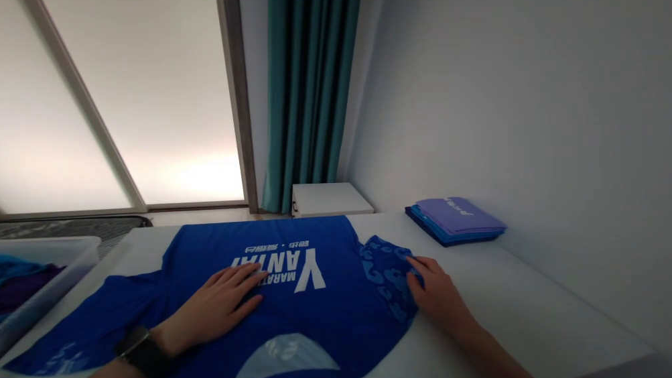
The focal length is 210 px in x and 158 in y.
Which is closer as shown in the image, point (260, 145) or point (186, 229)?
point (186, 229)

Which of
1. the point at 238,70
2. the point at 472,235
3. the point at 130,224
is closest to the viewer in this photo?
the point at 472,235

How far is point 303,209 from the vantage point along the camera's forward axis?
1.325m

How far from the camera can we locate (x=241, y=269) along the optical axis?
0.401 m

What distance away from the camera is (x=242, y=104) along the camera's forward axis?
3.664ft

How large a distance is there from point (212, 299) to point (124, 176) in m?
1.777

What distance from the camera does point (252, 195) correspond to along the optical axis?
63.62 inches

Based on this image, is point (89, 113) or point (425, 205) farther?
point (89, 113)

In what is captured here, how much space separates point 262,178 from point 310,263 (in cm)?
113.0

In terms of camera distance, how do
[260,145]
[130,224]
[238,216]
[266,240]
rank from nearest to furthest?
[266,240], [130,224], [260,145], [238,216]

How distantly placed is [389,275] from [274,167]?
3.604ft

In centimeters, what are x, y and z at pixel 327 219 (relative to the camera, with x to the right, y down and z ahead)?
(-2.8, 11.5, 61.5)

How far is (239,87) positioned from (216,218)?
138.3cm

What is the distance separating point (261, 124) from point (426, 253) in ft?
3.765

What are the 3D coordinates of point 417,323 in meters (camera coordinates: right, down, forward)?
(0.128, 0.286, 0.377)

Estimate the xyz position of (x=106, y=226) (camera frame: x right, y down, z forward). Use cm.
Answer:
(-89.8, 19.2, 77.3)

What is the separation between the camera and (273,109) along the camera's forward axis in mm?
1077

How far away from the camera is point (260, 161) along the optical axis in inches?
53.88

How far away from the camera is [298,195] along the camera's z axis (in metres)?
1.370

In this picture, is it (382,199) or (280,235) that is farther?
(382,199)

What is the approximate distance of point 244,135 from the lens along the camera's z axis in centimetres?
127.4

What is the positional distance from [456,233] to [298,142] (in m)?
1.031

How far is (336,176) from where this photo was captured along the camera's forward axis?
1.514 meters
